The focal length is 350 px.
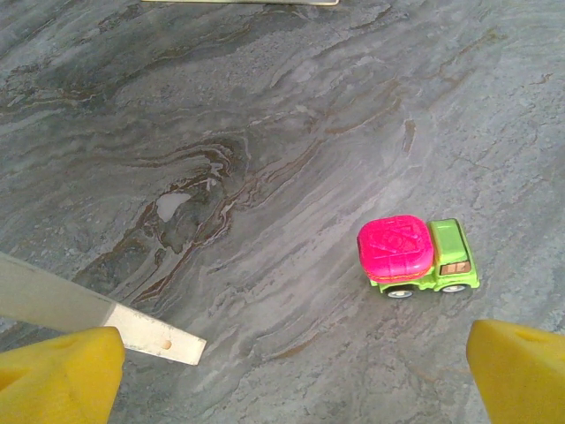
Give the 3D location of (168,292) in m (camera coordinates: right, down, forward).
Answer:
(-0.062, 0.042, 0.182)

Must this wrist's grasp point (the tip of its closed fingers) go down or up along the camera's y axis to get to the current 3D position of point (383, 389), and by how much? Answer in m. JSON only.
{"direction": "down", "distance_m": 0.039}

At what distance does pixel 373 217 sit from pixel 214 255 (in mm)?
87

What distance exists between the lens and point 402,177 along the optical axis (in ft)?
0.628

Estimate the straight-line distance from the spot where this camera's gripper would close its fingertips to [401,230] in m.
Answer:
0.070

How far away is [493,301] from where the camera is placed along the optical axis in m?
0.152

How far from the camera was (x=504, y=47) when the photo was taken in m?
0.227

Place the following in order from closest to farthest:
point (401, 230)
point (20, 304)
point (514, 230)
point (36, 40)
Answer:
point (20, 304), point (401, 230), point (514, 230), point (36, 40)

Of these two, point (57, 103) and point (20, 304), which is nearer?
point (20, 304)

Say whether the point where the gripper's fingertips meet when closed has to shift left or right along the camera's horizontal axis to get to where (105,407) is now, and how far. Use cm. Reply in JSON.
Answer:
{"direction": "left", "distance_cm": 4.7}

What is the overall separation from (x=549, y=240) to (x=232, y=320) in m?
0.155

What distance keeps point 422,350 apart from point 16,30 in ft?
1.544

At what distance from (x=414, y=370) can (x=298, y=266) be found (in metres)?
0.069

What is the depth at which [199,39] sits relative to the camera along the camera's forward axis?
292 millimetres

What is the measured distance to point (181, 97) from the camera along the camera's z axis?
0.847 feet

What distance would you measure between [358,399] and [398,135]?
0.144 m

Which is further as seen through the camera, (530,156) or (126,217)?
(126,217)

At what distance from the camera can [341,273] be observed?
0.171 m

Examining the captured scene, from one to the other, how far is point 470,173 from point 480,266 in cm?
5.3

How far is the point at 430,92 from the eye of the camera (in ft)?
0.717

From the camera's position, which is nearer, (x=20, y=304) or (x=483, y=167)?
(x=20, y=304)

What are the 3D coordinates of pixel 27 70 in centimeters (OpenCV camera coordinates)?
(-23.8, -13.1, 31.5)

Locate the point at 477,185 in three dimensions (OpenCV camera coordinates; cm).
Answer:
(10.0, -1.4, 18.1)

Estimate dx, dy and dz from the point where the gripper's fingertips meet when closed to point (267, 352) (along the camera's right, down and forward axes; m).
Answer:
(-0.010, 0.029, 0.066)

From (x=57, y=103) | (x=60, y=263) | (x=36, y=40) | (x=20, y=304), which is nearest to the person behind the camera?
(x=20, y=304)

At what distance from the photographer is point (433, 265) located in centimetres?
14.3

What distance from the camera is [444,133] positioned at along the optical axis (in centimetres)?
20.1
